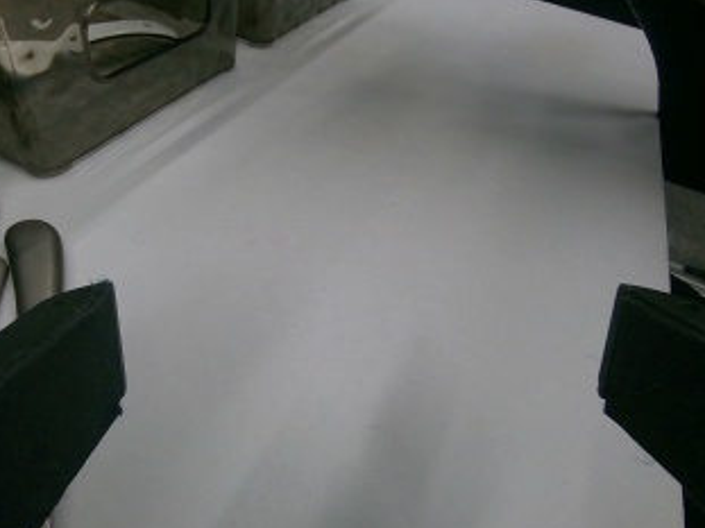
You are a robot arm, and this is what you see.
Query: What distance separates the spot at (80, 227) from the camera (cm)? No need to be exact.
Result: roughly 19 centimeters
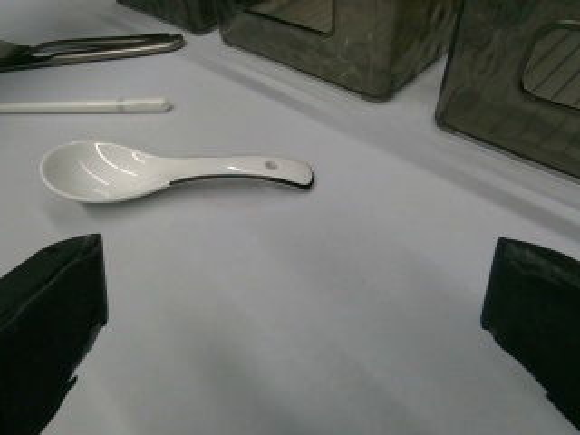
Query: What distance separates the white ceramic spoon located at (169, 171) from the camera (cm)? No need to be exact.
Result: roughly 20 centimeters
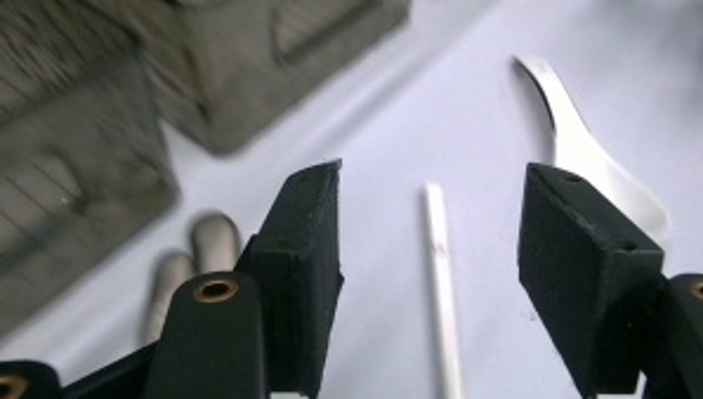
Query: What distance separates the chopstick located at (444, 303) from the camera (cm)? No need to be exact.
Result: roughly 19 centimeters
